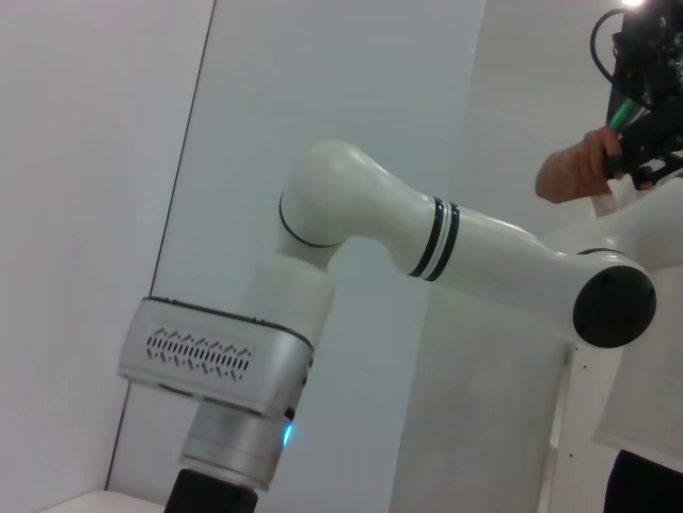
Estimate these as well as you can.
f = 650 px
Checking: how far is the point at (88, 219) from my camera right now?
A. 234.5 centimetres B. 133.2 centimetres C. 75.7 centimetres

C. 75.7 centimetres

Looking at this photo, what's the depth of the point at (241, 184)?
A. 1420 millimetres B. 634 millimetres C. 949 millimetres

C. 949 millimetres

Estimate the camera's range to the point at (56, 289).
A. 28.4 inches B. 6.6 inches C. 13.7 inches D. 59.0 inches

A. 28.4 inches

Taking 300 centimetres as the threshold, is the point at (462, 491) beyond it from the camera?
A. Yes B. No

B. No

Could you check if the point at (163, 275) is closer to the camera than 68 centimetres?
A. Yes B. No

B. No

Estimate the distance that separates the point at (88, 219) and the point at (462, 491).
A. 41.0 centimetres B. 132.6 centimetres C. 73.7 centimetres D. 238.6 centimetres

B. 132.6 centimetres

